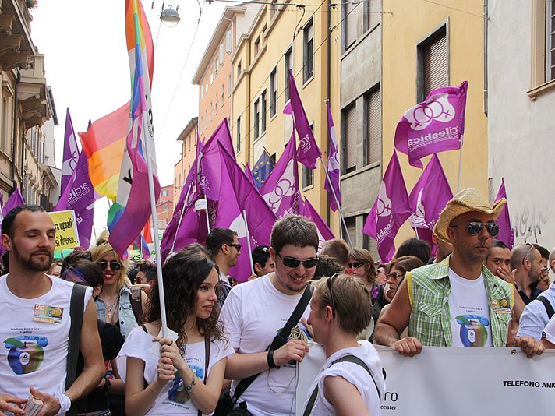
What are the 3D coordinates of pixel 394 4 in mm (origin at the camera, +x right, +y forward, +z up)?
(2930, 17869, 5126)

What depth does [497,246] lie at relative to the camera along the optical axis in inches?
226

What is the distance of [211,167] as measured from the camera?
10.3 meters

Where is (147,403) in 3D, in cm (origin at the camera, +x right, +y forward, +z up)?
(-62, 341, -94)

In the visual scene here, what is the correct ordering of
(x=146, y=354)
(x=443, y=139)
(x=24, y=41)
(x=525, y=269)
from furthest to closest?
1. (x=24, y=41)
2. (x=443, y=139)
3. (x=525, y=269)
4. (x=146, y=354)

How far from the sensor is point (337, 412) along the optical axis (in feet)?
9.52

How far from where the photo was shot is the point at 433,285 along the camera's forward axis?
4.01 metres

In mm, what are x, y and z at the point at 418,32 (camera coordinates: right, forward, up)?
(3231, 16323, 4037)

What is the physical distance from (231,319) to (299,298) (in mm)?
394

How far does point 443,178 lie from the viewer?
10234mm

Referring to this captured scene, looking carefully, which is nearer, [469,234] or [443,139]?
[469,234]

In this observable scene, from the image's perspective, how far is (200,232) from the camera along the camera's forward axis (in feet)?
37.3

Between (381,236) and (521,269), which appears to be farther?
(381,236)

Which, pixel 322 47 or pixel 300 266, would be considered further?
pixel 322 47

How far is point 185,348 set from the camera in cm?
366

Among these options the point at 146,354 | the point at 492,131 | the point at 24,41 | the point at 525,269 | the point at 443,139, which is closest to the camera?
the point at 146,354

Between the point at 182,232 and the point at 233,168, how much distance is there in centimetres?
215

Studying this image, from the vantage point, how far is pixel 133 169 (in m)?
4.08

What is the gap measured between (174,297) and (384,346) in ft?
3.97

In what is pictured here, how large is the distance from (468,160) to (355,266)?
7.39 meters

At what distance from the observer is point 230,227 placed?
9.41 m

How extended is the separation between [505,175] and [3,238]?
989 centimetres

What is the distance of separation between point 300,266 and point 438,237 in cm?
96
